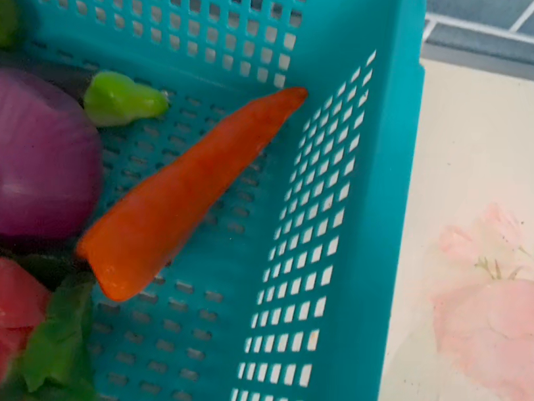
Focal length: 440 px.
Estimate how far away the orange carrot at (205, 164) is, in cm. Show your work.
True span ≈ 12.1 cm
Opposite edges: (97, 279), (272, 94)
Apparent span = sqrt((272 - 97)^2 + (279 - 94)^2) = 255 px
Distance = focal length * true span / apparent span = 440 * 12.1 / 255 = 20.9 cm
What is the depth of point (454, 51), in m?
0.350
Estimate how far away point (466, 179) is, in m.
0.297
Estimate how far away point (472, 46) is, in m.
0.361
